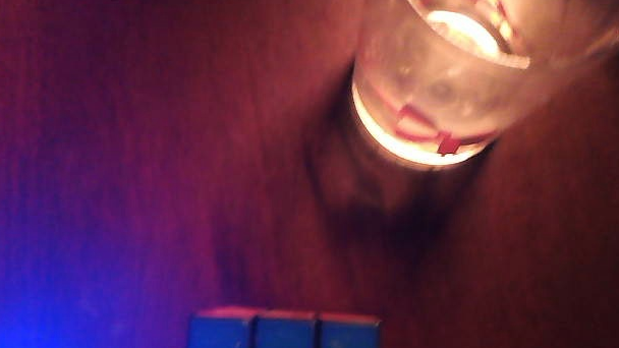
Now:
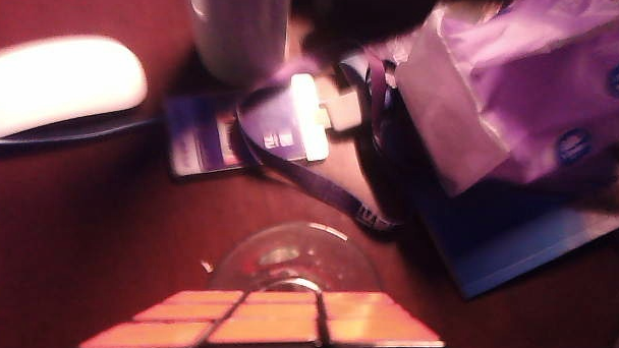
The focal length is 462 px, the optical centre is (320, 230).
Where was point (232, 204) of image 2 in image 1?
out of view
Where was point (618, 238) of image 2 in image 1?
out of view
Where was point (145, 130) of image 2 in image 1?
out of view
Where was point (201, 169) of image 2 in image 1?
out of view
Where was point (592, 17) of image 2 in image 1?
out of view
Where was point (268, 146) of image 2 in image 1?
out of view
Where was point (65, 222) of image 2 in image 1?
out of view
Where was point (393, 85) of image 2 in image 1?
out of view
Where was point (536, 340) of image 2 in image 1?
out of view
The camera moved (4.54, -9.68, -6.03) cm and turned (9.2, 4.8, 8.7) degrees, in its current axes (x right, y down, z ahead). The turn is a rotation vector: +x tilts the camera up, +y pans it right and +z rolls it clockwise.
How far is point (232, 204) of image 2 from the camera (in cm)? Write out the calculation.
In image 1: out of view, so can't triangulate
Depth ~ 30.9 cm
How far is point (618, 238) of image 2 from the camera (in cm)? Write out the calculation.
In image 1: out of view, so can't triangulate
Depth ~ 32.3 cm
